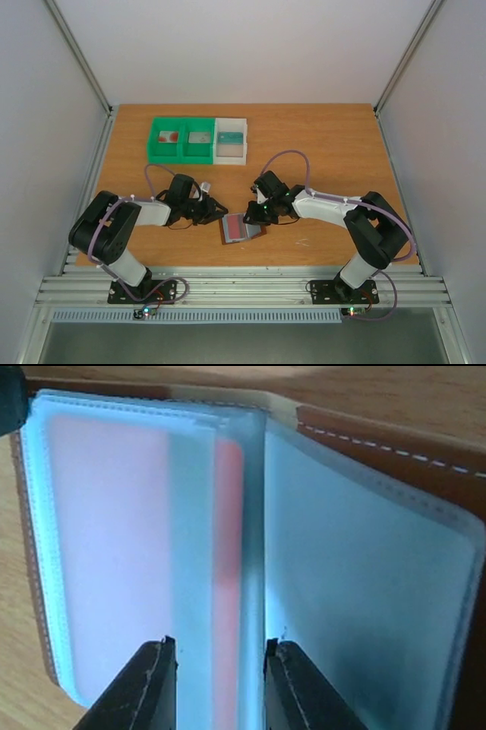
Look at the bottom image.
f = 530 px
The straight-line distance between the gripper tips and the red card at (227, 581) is 2.2 cm.
